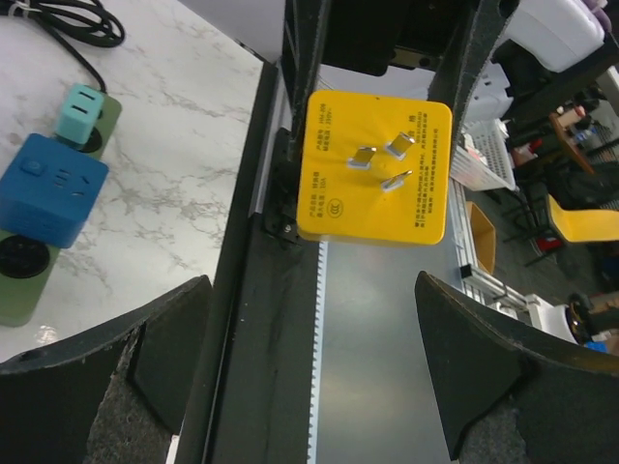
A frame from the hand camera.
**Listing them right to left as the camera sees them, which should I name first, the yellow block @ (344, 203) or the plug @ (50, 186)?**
The yellow block

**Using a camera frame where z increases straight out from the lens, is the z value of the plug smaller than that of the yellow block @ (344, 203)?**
No

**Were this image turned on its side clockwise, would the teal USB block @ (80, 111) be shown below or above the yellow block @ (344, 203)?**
Above

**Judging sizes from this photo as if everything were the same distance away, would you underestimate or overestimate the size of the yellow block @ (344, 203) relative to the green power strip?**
Overestimate

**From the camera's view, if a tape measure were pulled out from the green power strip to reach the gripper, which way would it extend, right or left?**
Right

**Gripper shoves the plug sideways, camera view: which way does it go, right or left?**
Left

